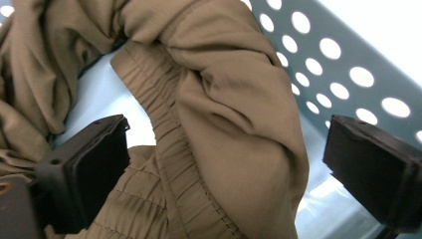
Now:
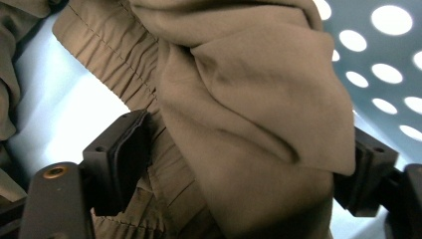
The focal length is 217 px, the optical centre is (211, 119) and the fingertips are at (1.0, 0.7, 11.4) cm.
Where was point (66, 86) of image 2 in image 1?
[109, 99]
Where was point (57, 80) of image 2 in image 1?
[104, 95]
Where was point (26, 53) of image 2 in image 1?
[86, 75]
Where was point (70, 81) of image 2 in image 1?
[113, 96]
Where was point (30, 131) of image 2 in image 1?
[74, 131]
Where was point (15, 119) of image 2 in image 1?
[65, 121]
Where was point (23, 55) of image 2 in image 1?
[83, 76]
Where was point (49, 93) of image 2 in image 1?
[96, 104]
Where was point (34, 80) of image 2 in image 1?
[87, 93]
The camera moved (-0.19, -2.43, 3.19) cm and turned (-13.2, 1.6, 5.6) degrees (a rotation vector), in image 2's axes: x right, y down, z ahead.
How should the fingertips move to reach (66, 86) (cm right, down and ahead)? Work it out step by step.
Same point in image 1: (109, 99)
Lens distortion: small
Without the rotation = (109, 99) rotated by (13.2, -1.6, -5.6) degrees = (93, 57)
Shift in y = 57 - 86 = -29 px
Pixels from centre = 57 - 119 = -62 px
Depth = (focal length * move down - pixels from centre * move ahead) / shift = (217 * (-2.43) - (-62) * 3.19) / (-29) = (-527.31 - (-197.78)) / (-29) = -329.53 / (-29) = 11.4 cm
Right of the camera = (x - centre x) * depth / focal length = (66 - 211) * 11.4 / 217 = -7.6 cm
Down from the camera = (y - centre y) * depth / focal length = (86 - 119) * 11.4 / 217 = -1.7 cm
Offset = (right, down, depth) - fingertips = (-7.6, -1.7, 11.4) - (1.0, 0.7, 11.4) = (-8.6, -2.4, 0.0) cm
Would closing now pinch that exact spot? no
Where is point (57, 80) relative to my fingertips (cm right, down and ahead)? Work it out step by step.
Same point in image 1: (104, 95)
Lens distortion: small
Without the rotation = (104, 95) rotated by (13.2, -1.6, -5.6) degrees = (86, 53)
Shift in x = 86 - 57 = 29 px
Pixels from centre = 86 - 211 = -125 px
Depth = (focal length * move right - pixels from centre * move ahead) / shift = (217 * (-0.19) - (-125) * 3.19) / 29 = (-41.23 - (-398.75)) / 29 = 357.52 / 29 = 12.3 cm
Right of the camera = (x - centre x) * depth / focal length = (57 - 211) * 12.3 / 217 = -8.7 cm
Down from the camera = (y - centre y) * depth / focal length = (80 - 119) * 12.3 / 217 = -2.2 cm
Offset = (right, down, depth) - fingertips = (-8.7, -2.2, 12.3) - (1.0, 0.7, 11.4) = (-9.7, -2.9, 0.9) cm
Would closing now pinch that exact spot? no
